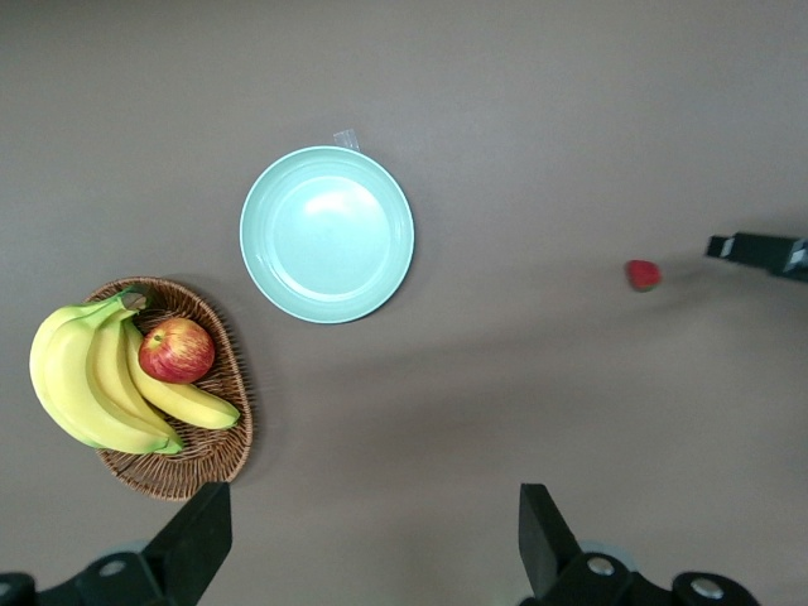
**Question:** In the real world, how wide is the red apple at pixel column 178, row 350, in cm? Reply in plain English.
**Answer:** The red apple at pixel column 178, row 350 measures 7.7 centimetres across.

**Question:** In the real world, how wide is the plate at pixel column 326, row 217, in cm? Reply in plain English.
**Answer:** The plate at pixel column 326, row 217 measures 19.7 centimetres across.

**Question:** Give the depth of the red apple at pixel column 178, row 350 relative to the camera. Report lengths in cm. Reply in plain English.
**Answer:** The depth of the red apple at pixel column 178, row 350 is 53.0 centimetres.

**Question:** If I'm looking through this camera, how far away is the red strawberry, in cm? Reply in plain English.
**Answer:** From where the picture was taken, the red strawberry is about 55.5 centimetres away.

